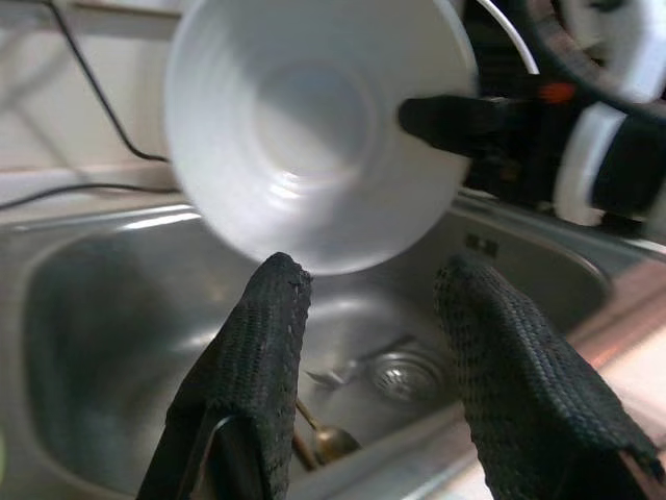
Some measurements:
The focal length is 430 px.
- whats closer to the camera the point at (290, 381) or the point at (136, 397)
- the point at (290, 381)
- whats closer to the camera the point at (87, 180) or the point at (488, 273)
- the point at (488, 273)
- whats closer to the camera the point at (328, 474) or the point at (401, 86)
- the point at (328, 474)
